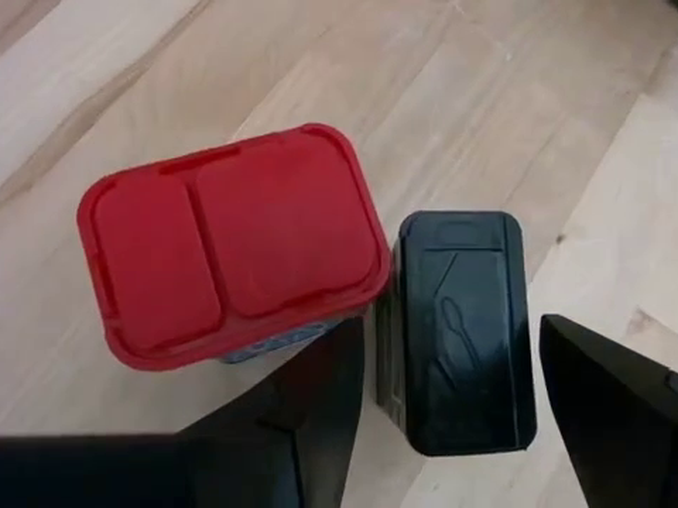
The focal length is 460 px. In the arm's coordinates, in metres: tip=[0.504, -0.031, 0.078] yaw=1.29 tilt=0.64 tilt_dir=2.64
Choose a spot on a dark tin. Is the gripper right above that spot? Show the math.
Dark tin: pixel (456, 328)
Going straight down, the gripper lands at: (445, 334)
Error right in the image: about 0.002 m
Error up in the image: about 0.002 m
Image right, in the arm's axes = (cos(yaw), sin(yaw)) = (cos(1.29), sin(1.29)) = (0.277, 0.961)
Image up, in the arm's axes = (-sin(yaw), cos(yaw)) = (-0.961, 0.277)
Move = error right * image right + error up * image up = 0.002 * (0.277, 0.961) + 0.002 * (-0.961, 0.277) = (-0.001, 0.002) m
Target = tip + move = (0.504, -0.031) + (-0.001, 0.002) = (0.503, -0.029) m
Distance to move = sqrt((-0.001)^2 + 0.002^2) = 0.002 m
Lined up (within 0.02 m)? 0.002 < 0.02, so yes
